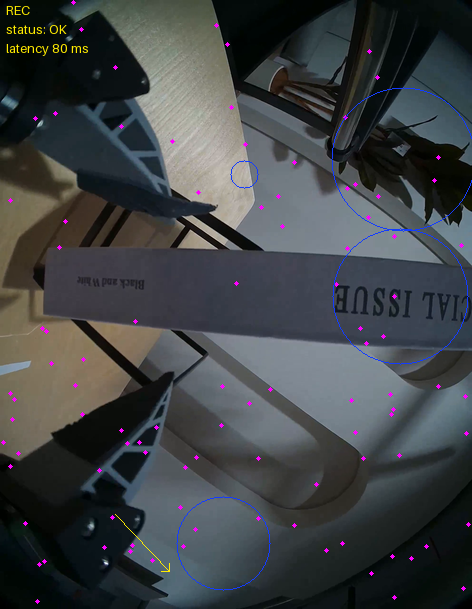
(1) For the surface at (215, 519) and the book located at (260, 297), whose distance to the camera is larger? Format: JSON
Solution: {"estimate": "surface at (215, 519)"}
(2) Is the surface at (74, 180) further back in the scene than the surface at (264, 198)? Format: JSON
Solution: {"estimate": false}
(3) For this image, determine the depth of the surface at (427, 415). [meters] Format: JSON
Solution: {"estimate_m": 1.19}
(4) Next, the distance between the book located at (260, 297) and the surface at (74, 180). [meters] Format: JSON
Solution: {"estimate_m": 0.16}
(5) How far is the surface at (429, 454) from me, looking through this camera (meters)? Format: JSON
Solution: {"estimate_m": 1.18}
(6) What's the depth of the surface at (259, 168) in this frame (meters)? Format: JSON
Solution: {"estimate_m": 1.50}
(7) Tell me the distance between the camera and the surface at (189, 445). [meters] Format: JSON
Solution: {"estimate_m": 1.60}
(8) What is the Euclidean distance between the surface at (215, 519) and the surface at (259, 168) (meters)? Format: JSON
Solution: {"estimate_m": 2.45}
